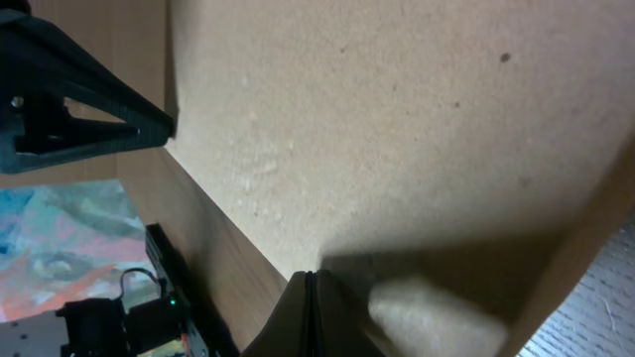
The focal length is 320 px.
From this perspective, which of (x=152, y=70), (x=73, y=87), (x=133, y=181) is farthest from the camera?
(x=133, y=181)

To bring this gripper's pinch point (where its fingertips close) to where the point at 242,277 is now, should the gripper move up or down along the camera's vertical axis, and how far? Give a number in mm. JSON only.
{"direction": "down", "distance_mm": 77}

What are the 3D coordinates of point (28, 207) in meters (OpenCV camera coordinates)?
(-0.801, 0.086, 0.892)

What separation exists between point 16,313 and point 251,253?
1.10 metres

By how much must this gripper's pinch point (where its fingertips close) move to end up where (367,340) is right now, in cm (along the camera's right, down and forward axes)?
(0.9, -0.6, -3.9)

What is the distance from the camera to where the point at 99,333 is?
37.7cm

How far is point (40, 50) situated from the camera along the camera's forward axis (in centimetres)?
14.6

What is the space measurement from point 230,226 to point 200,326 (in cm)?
15.8

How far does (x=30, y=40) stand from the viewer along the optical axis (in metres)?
0.15

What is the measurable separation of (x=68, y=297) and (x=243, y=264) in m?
1.04

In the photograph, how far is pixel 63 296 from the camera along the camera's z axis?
1031 millimetres

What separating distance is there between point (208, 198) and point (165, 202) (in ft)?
0.63

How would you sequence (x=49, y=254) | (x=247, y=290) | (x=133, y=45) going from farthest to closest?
(x=49, y=254)
(x=133, y=45)
(x=247, y=290)

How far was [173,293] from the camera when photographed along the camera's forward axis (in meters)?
0.47

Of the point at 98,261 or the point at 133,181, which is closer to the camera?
the point at 133,181

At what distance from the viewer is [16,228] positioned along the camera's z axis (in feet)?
2.93

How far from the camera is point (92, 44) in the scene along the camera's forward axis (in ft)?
2.35

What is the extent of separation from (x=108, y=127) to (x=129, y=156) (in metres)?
0.62

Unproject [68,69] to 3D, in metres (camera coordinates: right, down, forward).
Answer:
(-0.116, -0.050, 0.150)

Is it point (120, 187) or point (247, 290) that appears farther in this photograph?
point (120, 187)

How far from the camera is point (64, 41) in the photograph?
0.530 ft

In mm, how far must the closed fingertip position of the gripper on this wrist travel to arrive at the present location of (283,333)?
37

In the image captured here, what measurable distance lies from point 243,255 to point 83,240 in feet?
3.03

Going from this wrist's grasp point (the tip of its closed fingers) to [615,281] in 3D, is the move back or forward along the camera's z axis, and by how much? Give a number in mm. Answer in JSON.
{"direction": "forward", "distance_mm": 27}

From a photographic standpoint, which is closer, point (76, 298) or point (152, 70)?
point (152, 70)

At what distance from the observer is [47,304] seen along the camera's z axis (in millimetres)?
1010

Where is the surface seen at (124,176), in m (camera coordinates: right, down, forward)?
(-0.469, -0.002, 0.790)
